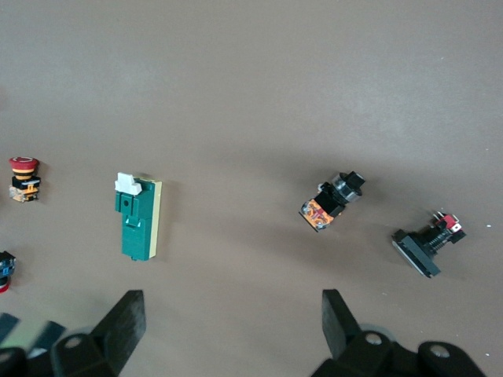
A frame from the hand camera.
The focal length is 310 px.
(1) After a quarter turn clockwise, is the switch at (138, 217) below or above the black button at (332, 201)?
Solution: above
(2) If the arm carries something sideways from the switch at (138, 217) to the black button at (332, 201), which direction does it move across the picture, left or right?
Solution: right
